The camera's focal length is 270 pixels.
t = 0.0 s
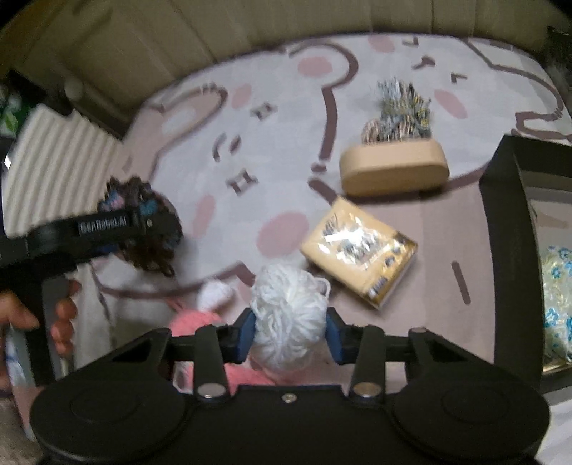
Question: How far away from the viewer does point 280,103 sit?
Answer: I'd estimate 0.284 metres.

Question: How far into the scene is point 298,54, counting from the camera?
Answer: Roughly 0.297 metres.

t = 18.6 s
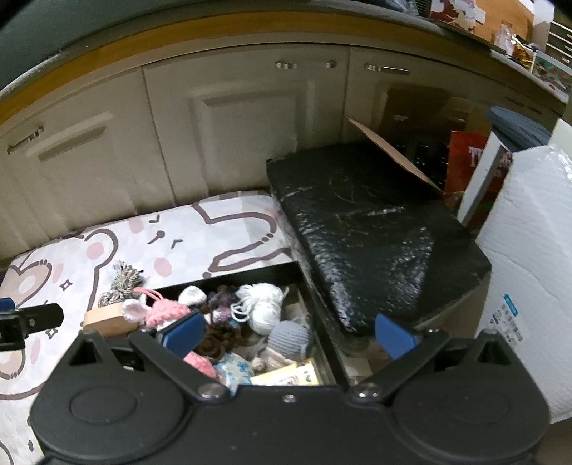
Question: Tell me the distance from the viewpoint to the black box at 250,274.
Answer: 0.323 metres.

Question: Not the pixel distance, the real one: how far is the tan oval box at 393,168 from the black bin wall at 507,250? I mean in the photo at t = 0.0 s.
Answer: Estimated: 0.108 metres.

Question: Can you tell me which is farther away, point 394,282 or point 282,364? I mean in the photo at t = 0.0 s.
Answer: I'd go with point 394,282.

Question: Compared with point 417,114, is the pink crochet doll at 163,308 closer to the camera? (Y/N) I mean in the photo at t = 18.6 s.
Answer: Y

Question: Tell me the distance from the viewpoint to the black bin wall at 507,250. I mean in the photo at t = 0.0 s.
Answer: Looks like 0.147 metres.

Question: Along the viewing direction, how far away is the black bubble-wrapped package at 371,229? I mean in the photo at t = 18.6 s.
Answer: I'd say 0.346 metres.

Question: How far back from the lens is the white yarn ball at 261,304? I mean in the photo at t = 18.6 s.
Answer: 0.305 metres or so.

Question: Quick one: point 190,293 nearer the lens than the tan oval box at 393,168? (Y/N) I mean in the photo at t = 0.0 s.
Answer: N

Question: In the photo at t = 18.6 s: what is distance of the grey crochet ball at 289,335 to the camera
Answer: Depth: 0.274 metres.

